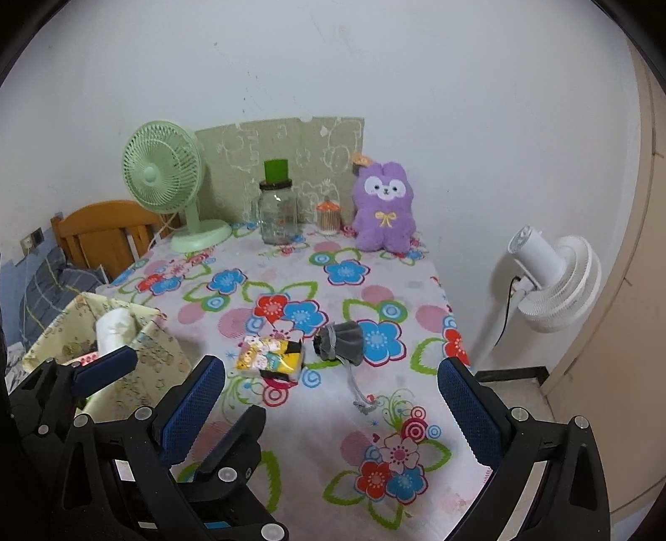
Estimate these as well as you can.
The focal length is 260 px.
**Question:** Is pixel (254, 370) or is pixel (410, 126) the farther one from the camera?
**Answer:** Pixel (410, 126).

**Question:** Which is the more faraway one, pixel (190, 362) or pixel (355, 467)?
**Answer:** Pixel (190, 362).

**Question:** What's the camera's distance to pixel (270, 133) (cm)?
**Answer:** 57 cm.

